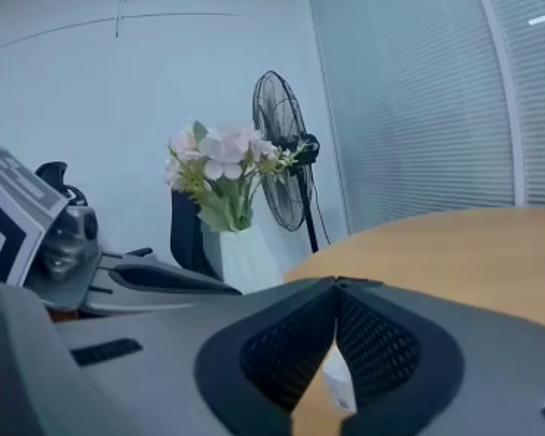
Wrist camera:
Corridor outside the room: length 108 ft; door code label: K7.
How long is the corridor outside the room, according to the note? The corridor outside the room is 108 ft long.
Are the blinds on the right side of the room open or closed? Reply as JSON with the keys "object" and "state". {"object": "blinds", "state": "closed"}
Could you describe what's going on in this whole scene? The view looks out over a grey and black gripper toward a round-edged wooden table in an indoor room. Pale flowers stand in a white vase, with a black fan behind them against a plain light wall. Blinds cover the right side, and some grey equipment sits at the left.
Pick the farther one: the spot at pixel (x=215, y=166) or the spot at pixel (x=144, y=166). The spot at pixel (x=144, y=166)
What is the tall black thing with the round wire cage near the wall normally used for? Blowing air to cool people
